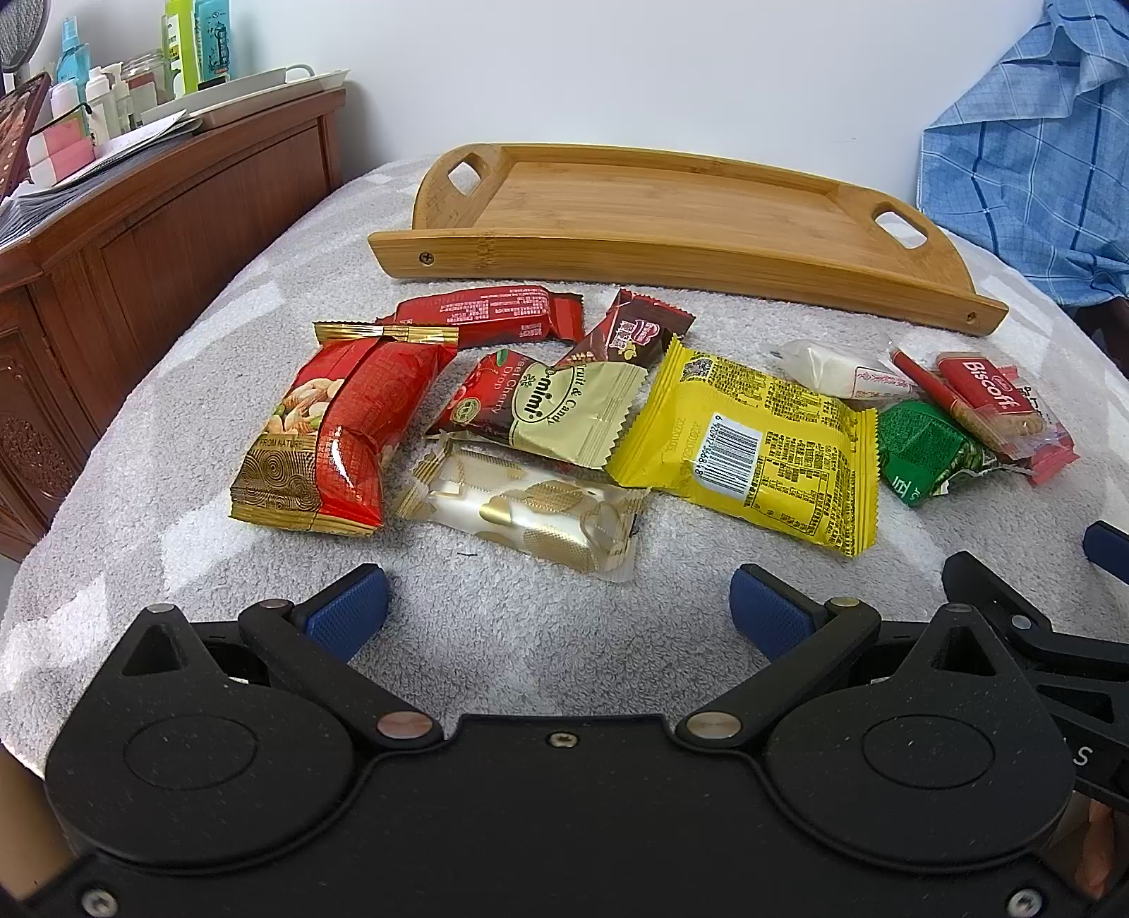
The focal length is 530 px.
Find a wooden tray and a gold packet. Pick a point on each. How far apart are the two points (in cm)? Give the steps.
Wooden tray: at (609, 215), depth ≈ 32.4 cm
Gold packet: at (547, 514), depth ≈ 15.3 cm
Gap in the image plane ≈ 17.5 cm
Depth gap = 32.4 − 15.3 = 17.1 cm
Distance = √(gap in the image plane² + depth gap²) = √(17.5² + 17.1²) = 24.5 cm
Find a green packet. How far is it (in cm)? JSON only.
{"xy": [923, 450], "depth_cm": 15.9}
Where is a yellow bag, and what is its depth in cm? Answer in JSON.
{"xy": [731, 438], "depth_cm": 17.0}
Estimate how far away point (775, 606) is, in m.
0.111
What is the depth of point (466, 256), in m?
0.258
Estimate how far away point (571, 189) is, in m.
0.370
